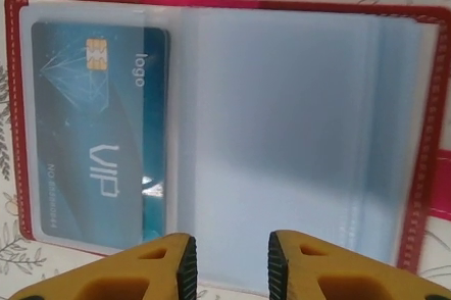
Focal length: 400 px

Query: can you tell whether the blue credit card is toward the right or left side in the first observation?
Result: left
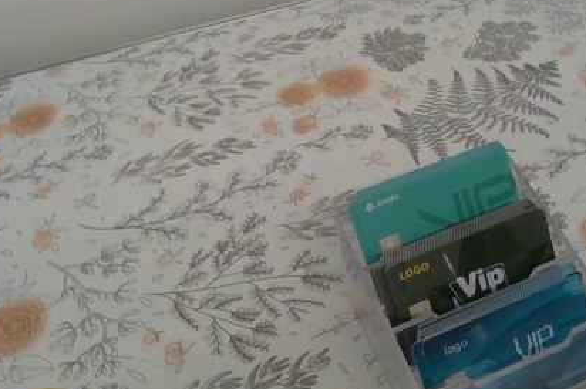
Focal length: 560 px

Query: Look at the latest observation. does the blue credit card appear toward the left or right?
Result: right
